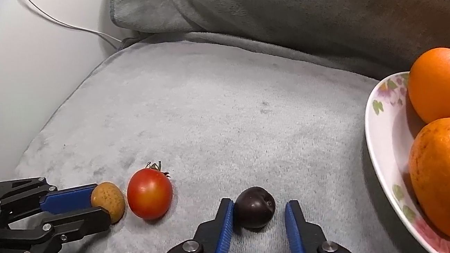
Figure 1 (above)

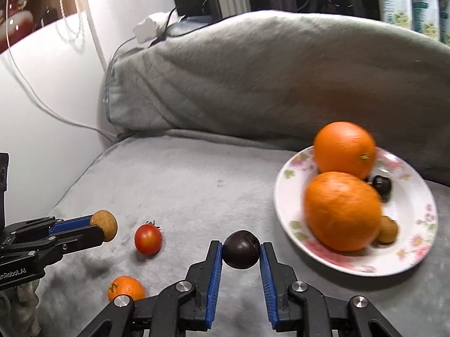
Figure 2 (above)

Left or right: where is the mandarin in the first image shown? right
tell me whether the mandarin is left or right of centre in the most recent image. left
